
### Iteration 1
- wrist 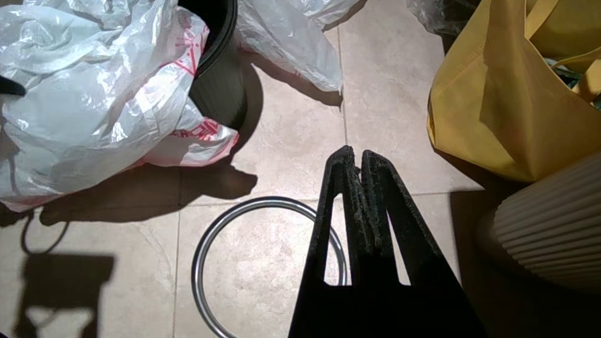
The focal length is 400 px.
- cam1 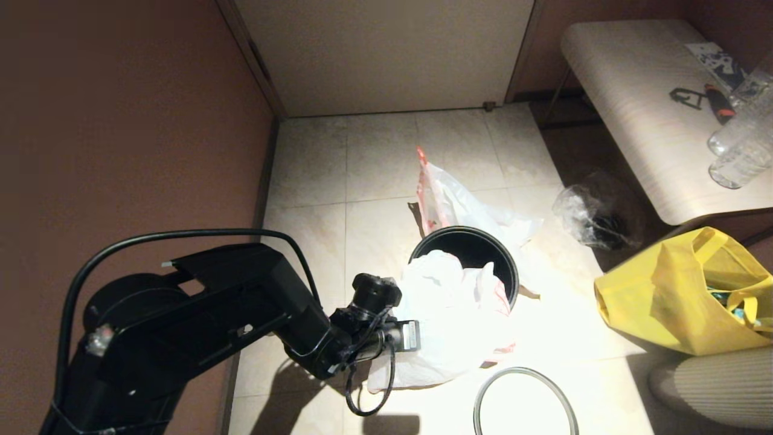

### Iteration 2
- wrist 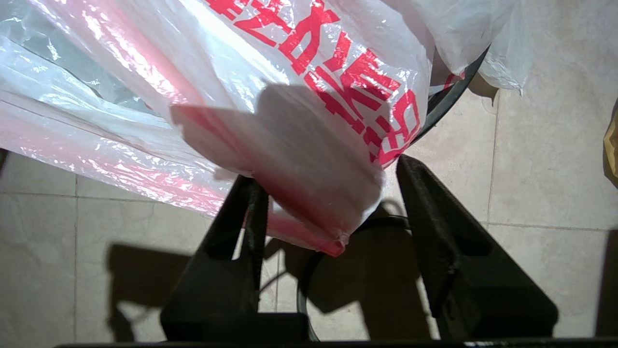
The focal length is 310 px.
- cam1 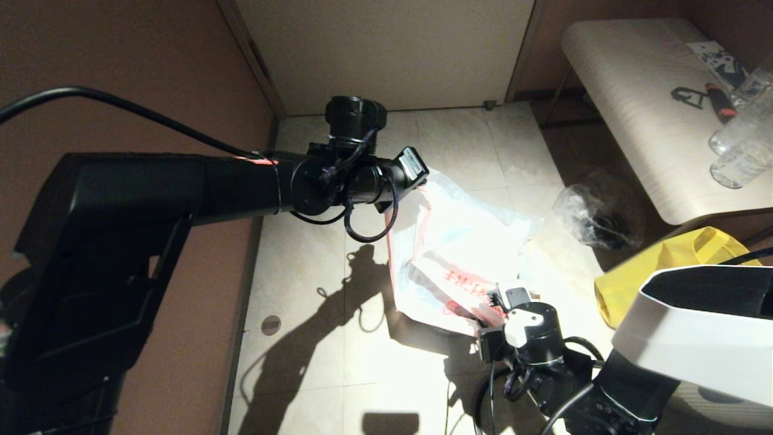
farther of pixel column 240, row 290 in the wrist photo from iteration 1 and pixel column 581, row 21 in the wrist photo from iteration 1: pixel column 240, row 290 in the wrist photo from iteration 1
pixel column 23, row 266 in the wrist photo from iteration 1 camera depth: 27.3 inches
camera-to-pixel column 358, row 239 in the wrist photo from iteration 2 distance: 18.0 inches
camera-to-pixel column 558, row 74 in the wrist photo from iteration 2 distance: 17.3 inches
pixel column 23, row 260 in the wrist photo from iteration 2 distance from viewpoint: 18.5 inches
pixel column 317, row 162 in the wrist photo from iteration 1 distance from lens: 28.7 inches
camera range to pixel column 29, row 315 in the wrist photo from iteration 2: 18.7 inches
